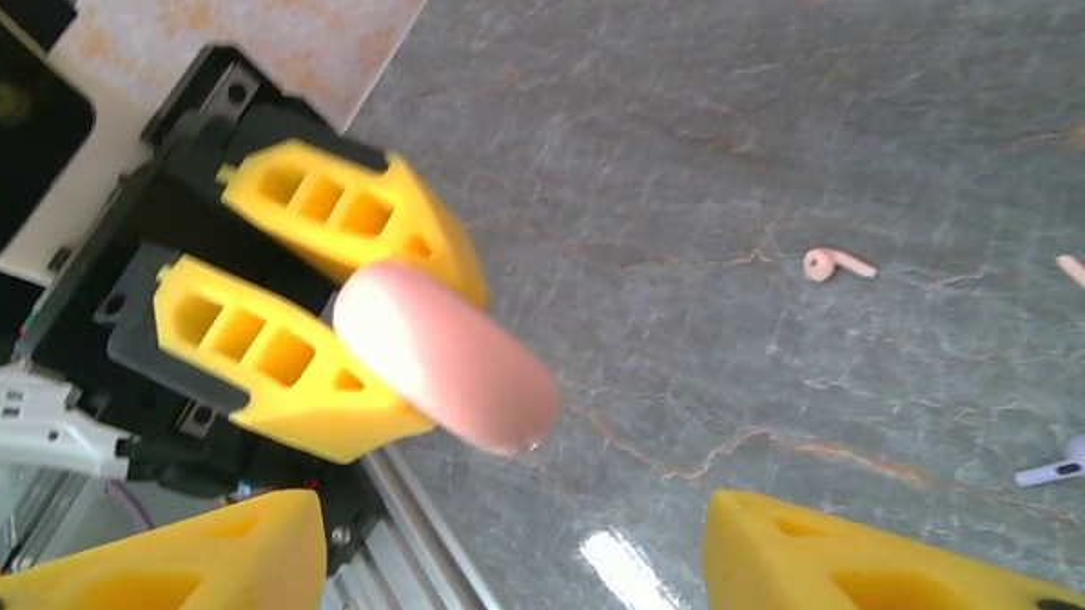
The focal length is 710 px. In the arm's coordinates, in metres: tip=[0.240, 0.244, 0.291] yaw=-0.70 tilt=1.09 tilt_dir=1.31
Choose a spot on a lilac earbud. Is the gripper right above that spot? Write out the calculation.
Lilac earbud: pixel (1058, 465)
Going straight down, the gripper lands at: (940, 587)
Offset right in the picture ≈ 0.052 m
Offset up in the picture ≈ 0.040 m
Picture right, in the arm's axes = (cos(yaw), sin(yaw)) = (cos(-0.70), sin(-0.70)) = (0.765, -0.644)
Picture up, in the arm's axes = (-sin(yaw), cos(yaw)) = (0.644, 0.765)
Move = offset right × picture right + offset up × picture up = 0.052 × (0.765, -0.644) + 0.040 × (0.644, 0.765) = (0.066, -0.003) m
Target = tip + move = (0.240, 0.244) + (0.066, -0.003) = (0.306, 0.241) m
Distance to move = √(0.066² + (-0.003)²) = 0.066 m
Lined up (within 0.02 m)? 0.066 ≥ 0.02, so no
